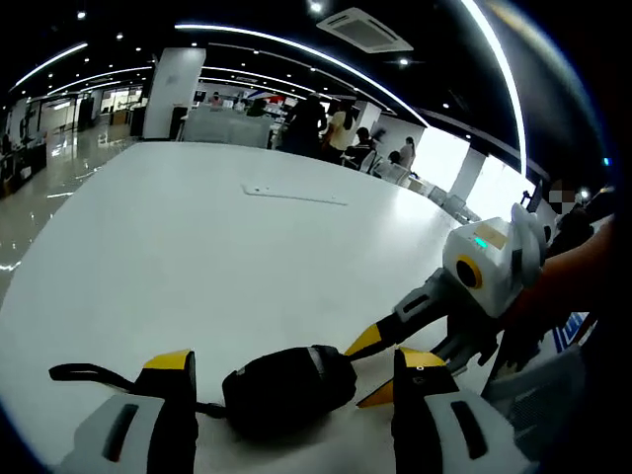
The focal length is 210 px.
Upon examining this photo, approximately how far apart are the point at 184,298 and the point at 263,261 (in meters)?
0.11

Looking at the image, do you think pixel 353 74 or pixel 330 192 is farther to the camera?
pixel 353 74

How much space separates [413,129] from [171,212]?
21.522 ft

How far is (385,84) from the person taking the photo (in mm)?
3503

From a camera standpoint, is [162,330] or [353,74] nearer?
[162,330]

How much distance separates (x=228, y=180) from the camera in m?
0.41

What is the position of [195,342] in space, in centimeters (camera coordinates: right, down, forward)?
(-9.5, 7.7, 15.0)

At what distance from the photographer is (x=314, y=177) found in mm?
564

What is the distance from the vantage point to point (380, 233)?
40.8 centimetres

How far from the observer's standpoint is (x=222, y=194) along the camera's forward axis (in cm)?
35.2

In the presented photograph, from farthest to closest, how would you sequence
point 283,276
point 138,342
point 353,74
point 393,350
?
1. point 353,74
2. point 283,276
3. point 393,350
4. point 138,342

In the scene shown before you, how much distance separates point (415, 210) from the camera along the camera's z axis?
641 mm

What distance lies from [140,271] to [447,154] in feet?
19.81

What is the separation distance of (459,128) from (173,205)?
19.529 feet

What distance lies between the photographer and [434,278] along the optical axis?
168 mm

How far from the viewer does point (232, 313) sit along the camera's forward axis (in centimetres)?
18.5

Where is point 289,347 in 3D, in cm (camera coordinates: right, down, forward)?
(-1.4, 8.6, 17.5)

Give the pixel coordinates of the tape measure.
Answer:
[287, 387]
